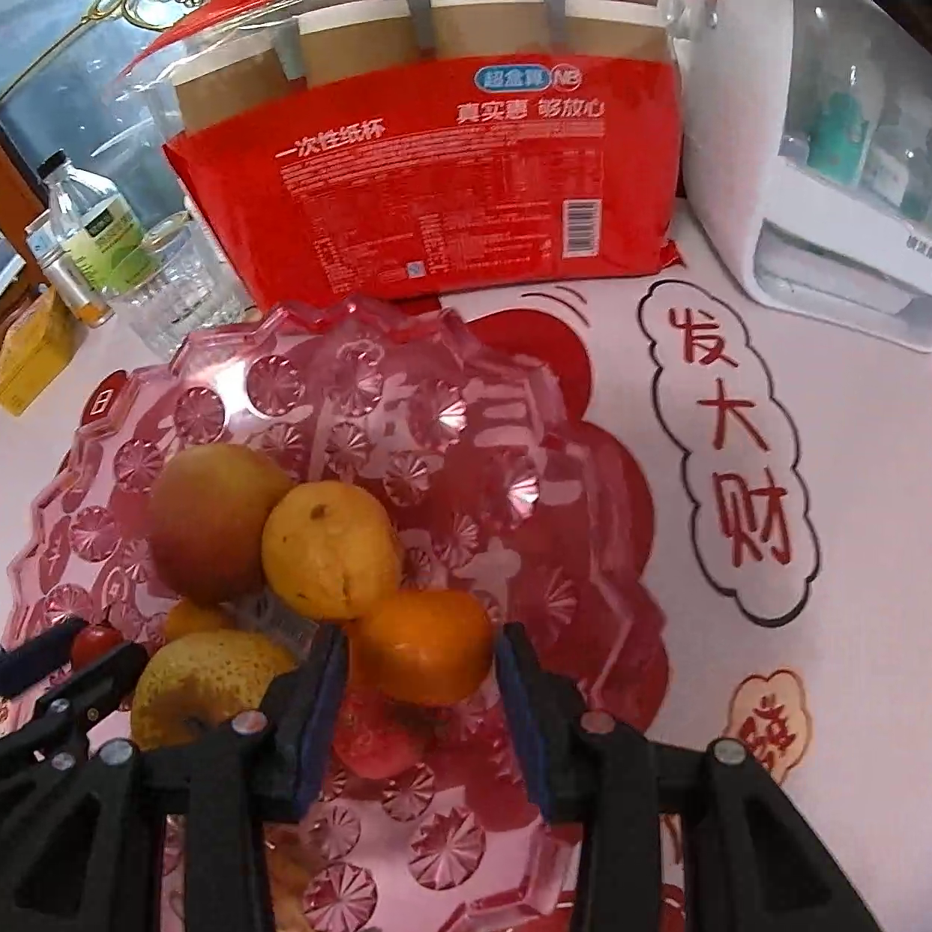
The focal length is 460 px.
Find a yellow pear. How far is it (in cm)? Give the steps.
Location: (328, 546)
Edges: (303, 484), (354, 619)
Span in the image = sqrt((354 - 303)^2 + (619 - 484)^2) = 144 px
Actual span ≈ 5.1 cm
Depth = focal length * actual span / span in the image = 460 * 5.1 / 144 = 16.3 cm
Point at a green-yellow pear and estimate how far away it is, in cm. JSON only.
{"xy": [201, 681], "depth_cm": 12.7}
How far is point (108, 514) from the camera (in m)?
0.197
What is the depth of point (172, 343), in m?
0.282
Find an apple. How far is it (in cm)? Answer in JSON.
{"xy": [209, 525], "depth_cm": 15.9}
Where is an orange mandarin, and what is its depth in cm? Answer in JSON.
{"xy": [422, 644], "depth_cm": 13.2}
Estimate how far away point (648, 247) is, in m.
0.224
